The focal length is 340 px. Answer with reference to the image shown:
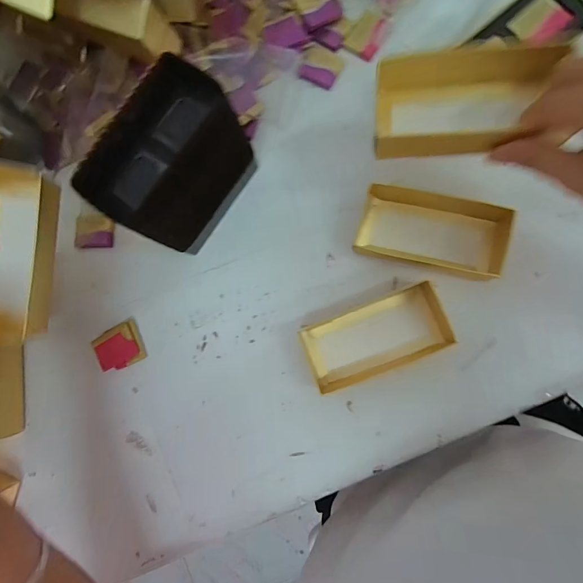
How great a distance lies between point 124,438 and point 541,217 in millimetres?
419

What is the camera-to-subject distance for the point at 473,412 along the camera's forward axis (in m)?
0.282

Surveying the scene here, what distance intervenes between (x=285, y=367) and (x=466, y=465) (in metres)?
0.178

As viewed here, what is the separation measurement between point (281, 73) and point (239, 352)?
0.269 meters

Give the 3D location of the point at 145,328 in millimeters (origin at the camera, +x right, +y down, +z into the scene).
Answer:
(-141, 36, 332)

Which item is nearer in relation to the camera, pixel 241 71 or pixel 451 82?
pixel 451 82

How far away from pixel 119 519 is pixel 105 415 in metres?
0.097

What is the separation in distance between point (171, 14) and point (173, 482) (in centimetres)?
41.3

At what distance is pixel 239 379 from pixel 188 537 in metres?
0.147

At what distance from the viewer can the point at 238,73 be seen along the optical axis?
1.086 feet

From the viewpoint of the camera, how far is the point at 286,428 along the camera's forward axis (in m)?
0.304

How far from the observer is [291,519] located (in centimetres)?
29.3

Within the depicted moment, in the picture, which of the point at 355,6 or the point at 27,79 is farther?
the point at 27,79

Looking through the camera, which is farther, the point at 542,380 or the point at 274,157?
the point at 274,157

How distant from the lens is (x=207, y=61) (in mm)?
329

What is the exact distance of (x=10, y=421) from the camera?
12.96 inches

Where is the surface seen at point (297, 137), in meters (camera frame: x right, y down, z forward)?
(0.006, -0.146, 0.324)

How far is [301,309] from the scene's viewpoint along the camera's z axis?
1.022 ft

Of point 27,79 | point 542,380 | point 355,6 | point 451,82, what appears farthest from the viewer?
point 27,79

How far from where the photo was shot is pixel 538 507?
8.35 inches

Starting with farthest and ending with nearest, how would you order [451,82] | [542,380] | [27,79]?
[27,79] → [542,380] → [451,82]

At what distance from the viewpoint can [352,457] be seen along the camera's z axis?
0.963 ft

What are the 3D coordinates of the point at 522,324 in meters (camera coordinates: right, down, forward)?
(0.193, 0.027, 0.285)
